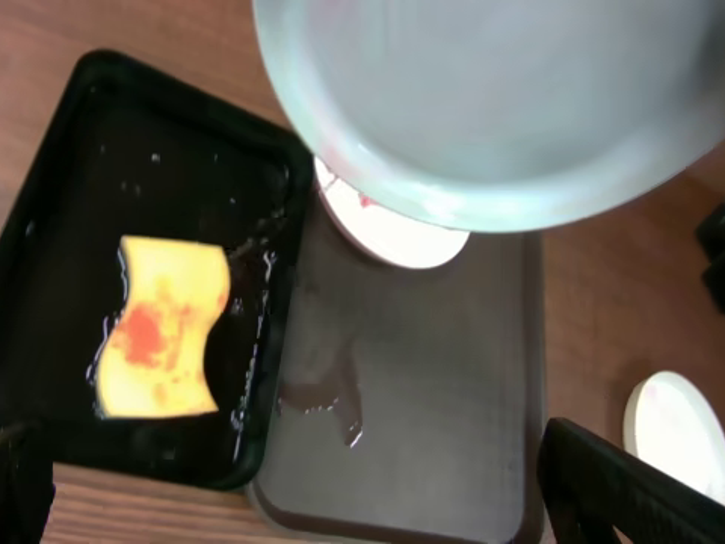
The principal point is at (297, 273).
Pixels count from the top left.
### Tell me the x, y, z offset in centimetres from the gripper's fingertips to the yellow sponge, along camera axes x right, y down, z forward.
(-8.3, 0.0, 21.6)

